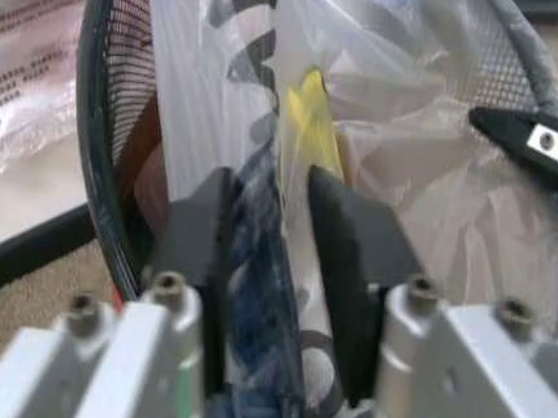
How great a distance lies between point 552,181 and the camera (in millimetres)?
225

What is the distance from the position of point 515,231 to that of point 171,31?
19.0 cm

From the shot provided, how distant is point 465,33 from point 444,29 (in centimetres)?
1.1

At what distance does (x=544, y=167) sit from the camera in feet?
0.728

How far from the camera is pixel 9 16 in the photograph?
0.293 metres

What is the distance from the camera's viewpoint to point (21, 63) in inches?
12.28

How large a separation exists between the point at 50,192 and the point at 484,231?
438 mm

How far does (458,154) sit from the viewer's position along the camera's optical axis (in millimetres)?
246

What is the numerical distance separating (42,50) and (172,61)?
0.790ft

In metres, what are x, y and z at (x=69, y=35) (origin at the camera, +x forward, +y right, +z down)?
(0.332, -0.174, -0.108)

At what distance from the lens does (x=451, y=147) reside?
24.6 centimetres

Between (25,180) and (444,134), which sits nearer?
(444,134)

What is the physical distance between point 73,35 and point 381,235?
324mm

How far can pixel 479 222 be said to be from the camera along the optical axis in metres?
0.237

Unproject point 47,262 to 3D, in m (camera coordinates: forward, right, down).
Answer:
(0.511, -0.296, 0.051)

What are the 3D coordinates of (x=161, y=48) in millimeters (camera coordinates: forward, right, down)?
(145, -41, -42)

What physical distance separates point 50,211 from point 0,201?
2.33 inches

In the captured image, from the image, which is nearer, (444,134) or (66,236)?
(444,134)

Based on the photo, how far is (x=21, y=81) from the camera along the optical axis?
316mm

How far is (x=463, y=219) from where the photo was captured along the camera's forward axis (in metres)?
0.238

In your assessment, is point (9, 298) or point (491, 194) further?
point (9, 298)
